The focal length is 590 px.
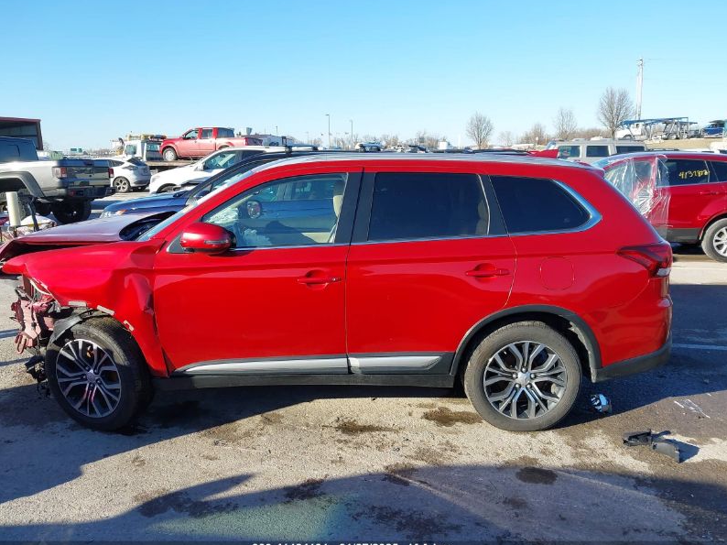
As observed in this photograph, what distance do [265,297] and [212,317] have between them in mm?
373

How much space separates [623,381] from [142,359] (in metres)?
3.77

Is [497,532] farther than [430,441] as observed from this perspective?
No

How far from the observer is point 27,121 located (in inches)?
788

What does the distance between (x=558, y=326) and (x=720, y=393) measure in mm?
1770

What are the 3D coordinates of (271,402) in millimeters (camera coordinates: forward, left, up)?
(4513, 704, -994)

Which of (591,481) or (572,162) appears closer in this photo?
(591,481)

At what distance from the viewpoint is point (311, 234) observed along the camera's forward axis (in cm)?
386

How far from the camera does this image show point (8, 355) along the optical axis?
537 centimetres

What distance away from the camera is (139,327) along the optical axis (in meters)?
3.80

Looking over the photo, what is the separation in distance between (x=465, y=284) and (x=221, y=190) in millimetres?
1723

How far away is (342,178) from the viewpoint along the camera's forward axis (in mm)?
3907

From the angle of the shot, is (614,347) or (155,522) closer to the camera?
(155,522)

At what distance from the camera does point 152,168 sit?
28.5 m

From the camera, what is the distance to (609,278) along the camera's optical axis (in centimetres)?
377

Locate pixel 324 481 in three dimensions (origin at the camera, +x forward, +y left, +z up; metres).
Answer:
(3.43, 0.23, -1.21)

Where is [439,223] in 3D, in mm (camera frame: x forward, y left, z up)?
(3849, -492, 323)

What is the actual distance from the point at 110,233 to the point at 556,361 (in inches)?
130

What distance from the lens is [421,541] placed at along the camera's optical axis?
291cm

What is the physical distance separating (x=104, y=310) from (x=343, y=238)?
5.36ft

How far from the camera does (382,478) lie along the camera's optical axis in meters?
3.46
